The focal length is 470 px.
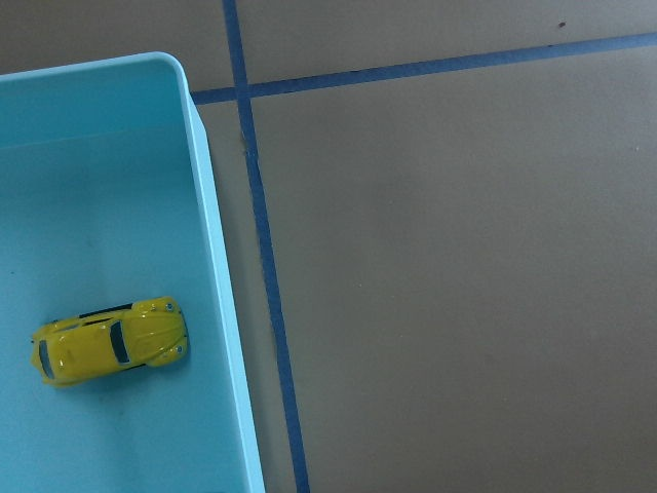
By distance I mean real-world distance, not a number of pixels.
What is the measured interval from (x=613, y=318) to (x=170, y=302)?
0.35 metres

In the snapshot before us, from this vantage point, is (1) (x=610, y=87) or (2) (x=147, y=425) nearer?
(2) (x=147, y=425)

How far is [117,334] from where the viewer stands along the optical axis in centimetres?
32.7

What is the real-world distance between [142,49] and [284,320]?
234 mm

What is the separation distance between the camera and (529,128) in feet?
1.25

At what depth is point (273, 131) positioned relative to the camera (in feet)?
1.21

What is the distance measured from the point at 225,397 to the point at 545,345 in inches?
10.08

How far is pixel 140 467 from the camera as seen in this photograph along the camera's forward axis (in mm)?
359

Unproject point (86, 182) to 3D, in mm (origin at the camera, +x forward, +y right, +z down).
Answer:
(357, -183, -47)

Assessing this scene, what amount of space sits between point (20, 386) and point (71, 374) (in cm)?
7.1

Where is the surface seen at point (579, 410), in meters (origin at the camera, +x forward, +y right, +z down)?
(0.382, 0.201, 0.133)

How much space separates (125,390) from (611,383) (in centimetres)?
38.4

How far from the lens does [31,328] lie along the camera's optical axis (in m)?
0.36

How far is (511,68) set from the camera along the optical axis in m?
0.38

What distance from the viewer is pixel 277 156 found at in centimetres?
36.8

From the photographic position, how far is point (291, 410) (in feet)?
1.21

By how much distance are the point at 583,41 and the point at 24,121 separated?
0.42 metres

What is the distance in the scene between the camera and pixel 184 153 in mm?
361

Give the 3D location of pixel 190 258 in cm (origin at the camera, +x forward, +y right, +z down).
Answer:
(36.3, -10.6, 1.0)
